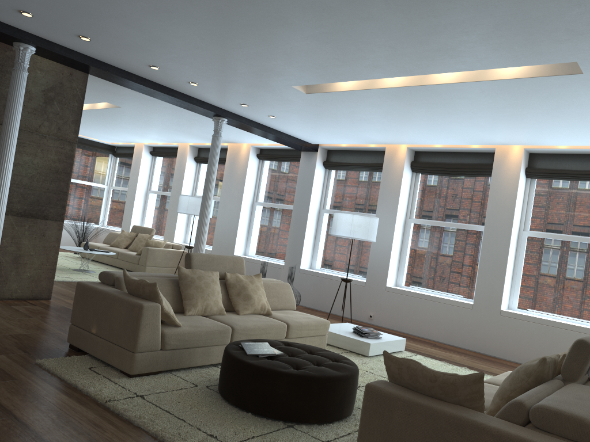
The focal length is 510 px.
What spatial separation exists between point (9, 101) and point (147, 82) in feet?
5.54

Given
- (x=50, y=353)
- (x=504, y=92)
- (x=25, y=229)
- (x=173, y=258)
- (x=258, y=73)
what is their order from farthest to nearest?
(x=173, y=258) > (x=25, y=229) > (x=258, y=73) > (x=504, y=92) > (x=50, y=353)

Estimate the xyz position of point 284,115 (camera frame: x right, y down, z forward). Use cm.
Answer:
(-15, -155, 755)

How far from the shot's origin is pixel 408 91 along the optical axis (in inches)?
217

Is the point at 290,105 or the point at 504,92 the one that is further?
the point at 290,105

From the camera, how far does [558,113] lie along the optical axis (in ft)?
18.0

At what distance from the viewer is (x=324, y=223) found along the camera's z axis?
9.74 m

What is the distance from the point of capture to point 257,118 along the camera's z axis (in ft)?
26.4

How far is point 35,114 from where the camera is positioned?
6.05 m

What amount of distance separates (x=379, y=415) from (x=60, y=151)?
537 cm

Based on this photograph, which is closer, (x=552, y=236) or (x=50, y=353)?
(x=50, y=353)

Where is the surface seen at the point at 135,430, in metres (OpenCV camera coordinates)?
(-0.94, 1.23, 2.99)

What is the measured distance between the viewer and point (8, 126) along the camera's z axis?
5.57m

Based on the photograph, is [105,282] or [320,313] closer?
[105,282]

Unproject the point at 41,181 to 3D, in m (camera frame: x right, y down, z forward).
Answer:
(-3.06, -0.48, 6.18)

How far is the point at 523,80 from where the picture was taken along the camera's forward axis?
469 cm

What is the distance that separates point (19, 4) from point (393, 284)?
6466mm

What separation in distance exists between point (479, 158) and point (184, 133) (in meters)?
5.78

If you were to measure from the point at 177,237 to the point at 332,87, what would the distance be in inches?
282

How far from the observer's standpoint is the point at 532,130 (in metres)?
6.31

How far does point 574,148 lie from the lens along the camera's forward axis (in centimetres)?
689

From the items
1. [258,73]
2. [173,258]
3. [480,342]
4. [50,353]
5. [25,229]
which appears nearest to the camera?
[50,353]

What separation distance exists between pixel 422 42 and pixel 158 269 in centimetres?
765
